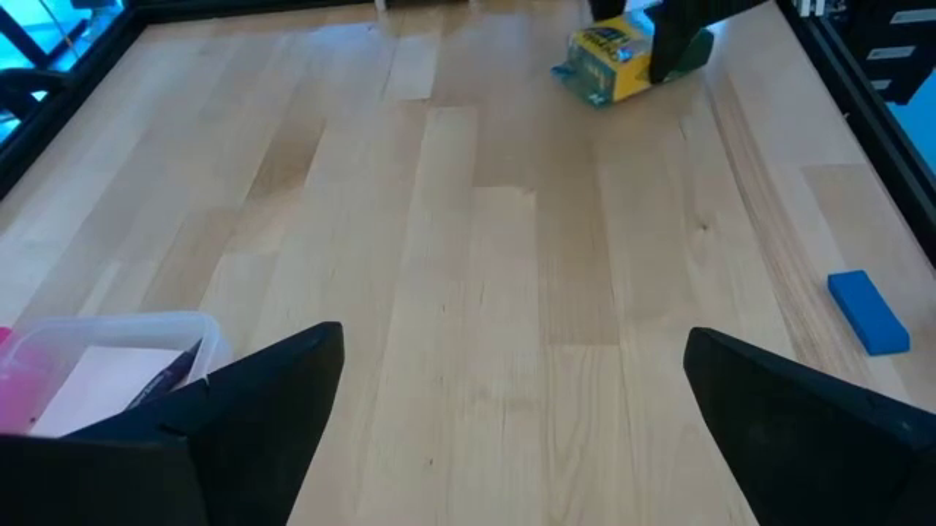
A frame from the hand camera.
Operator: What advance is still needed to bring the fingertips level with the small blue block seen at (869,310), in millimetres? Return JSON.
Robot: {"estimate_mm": 146}
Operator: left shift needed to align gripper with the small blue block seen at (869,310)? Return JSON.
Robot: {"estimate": false}
